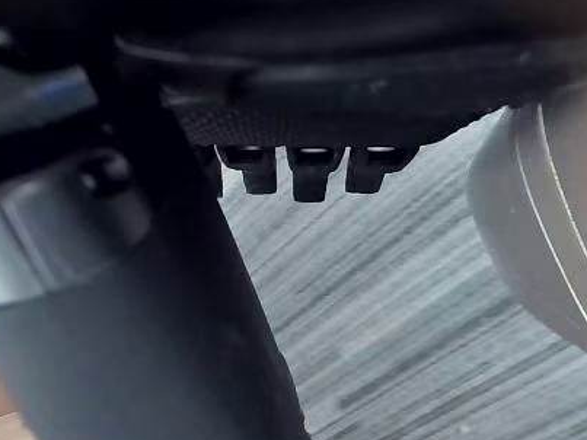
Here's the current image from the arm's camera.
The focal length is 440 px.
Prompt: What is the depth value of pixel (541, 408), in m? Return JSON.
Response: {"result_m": 0.543}

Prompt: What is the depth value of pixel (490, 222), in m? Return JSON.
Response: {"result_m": 0.144}

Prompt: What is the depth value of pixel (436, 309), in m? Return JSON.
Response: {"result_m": 0.598}

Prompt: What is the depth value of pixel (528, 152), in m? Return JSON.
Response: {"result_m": 0.112}

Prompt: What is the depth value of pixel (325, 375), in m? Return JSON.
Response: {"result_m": 0.667}

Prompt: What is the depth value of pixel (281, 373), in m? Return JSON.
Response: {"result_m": 0.074}

